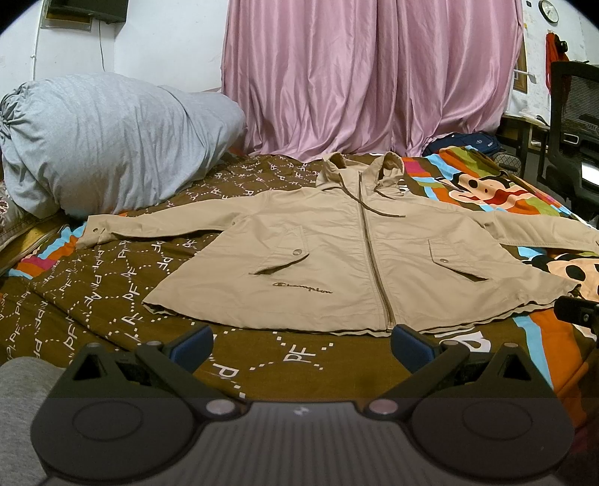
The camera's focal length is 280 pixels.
bedspread visible: 1
pink curtain pixel: 370,75
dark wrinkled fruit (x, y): no dark wrinkled fruit in view
